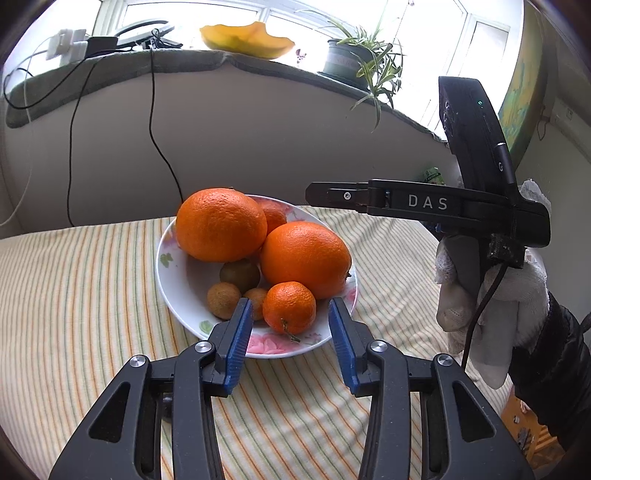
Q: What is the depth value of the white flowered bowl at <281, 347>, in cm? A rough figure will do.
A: 14 centimetres
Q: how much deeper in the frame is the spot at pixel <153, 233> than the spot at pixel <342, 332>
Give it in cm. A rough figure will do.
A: 12 centimetres
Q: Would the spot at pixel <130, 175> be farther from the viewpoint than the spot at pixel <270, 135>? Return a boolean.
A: false
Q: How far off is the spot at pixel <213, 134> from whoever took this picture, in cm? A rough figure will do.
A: 34 centimetres
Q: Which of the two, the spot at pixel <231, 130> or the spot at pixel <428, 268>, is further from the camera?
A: the spot at pixel <231, 130>
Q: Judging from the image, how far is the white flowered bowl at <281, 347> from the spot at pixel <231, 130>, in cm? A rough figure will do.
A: 36 centimetres
